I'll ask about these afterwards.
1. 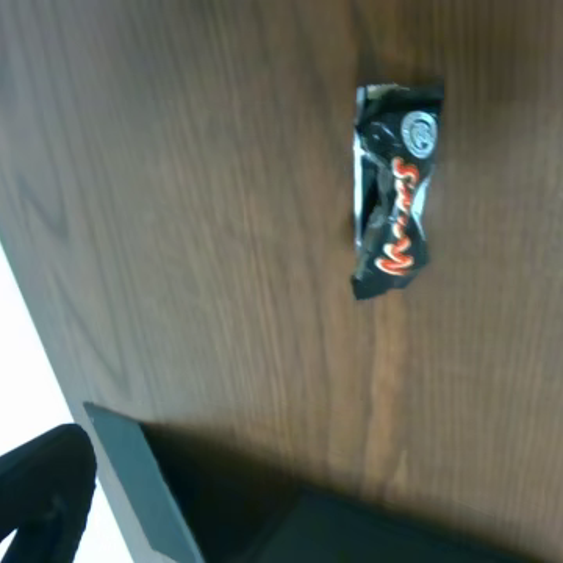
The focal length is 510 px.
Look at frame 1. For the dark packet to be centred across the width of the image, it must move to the left.
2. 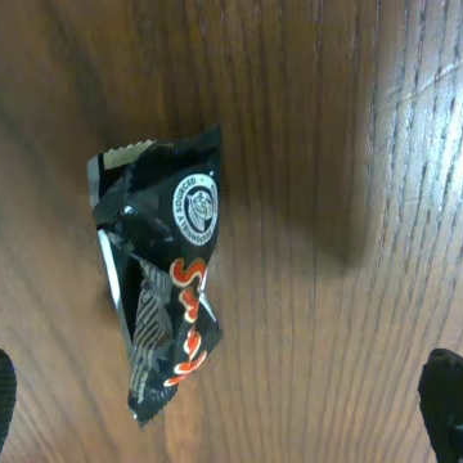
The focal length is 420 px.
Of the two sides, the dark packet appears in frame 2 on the left.
